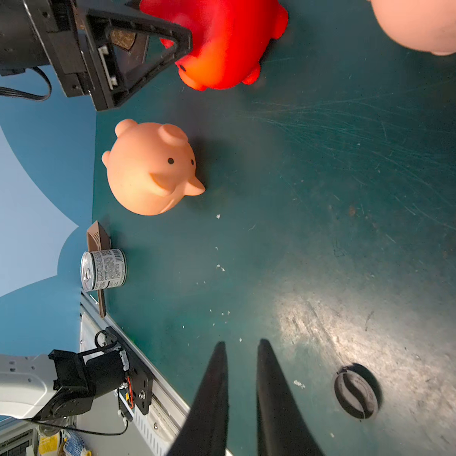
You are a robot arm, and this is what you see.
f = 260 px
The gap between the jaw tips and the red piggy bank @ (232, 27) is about 25cm.
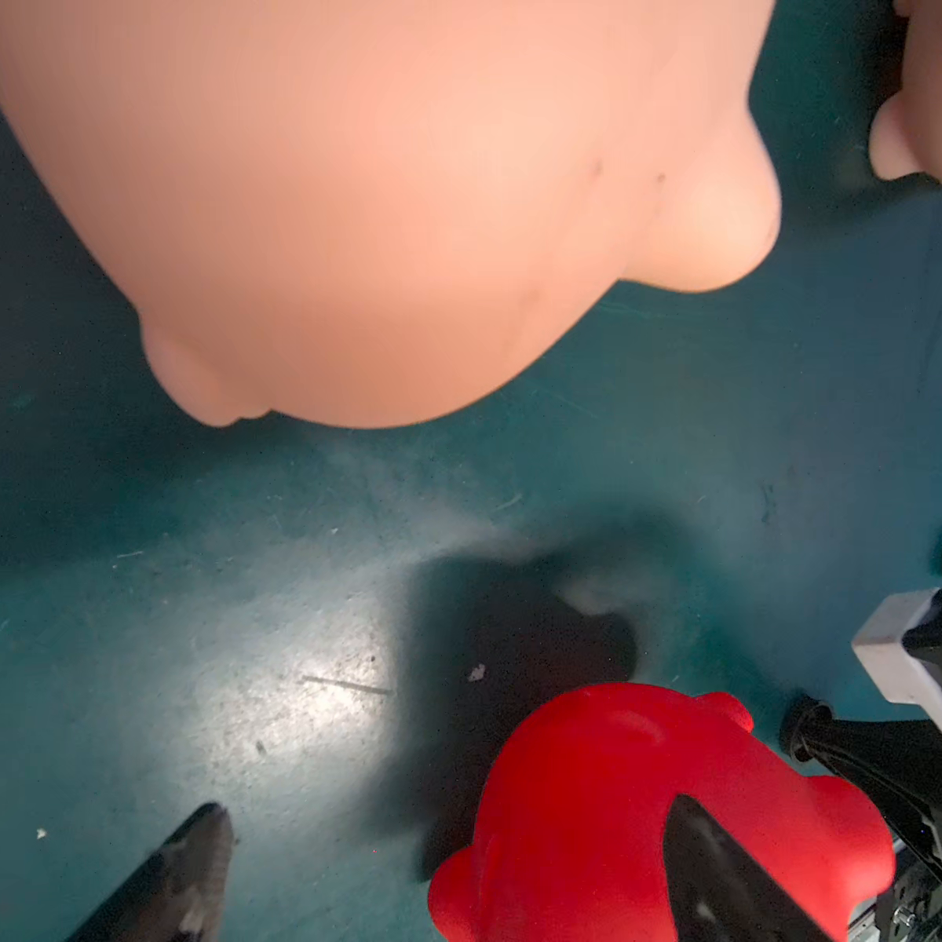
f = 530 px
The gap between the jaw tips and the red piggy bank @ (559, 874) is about 6cm.
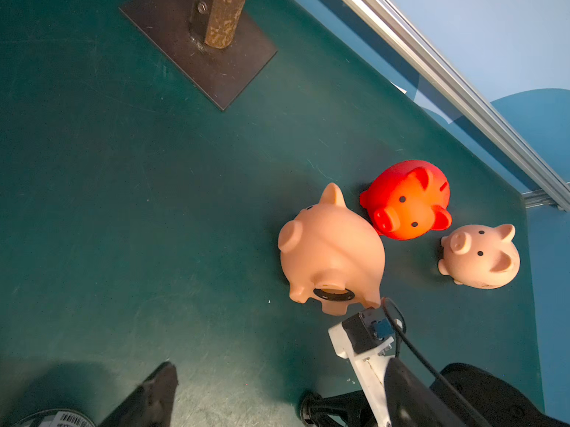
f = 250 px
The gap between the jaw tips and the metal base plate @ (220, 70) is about 32cm.
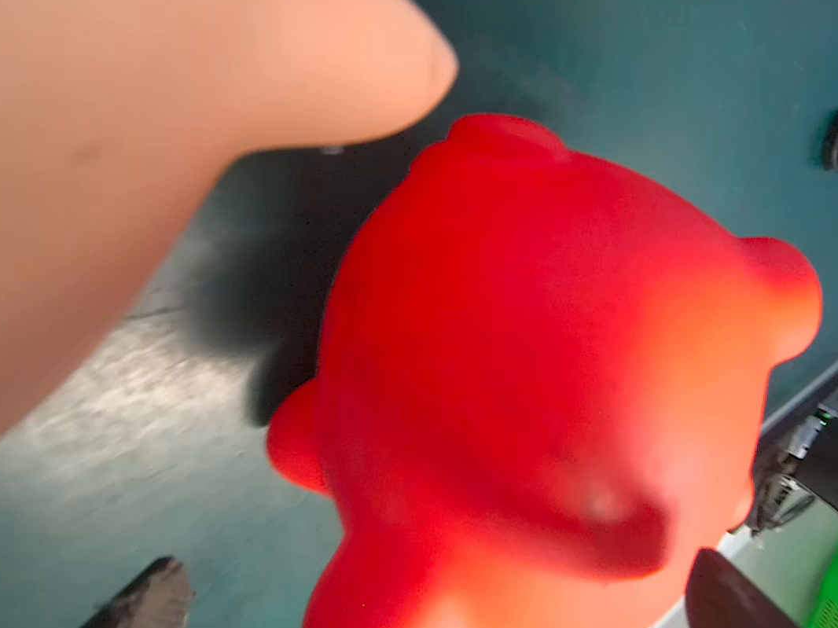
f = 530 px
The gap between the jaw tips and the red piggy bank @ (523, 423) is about 3cm.
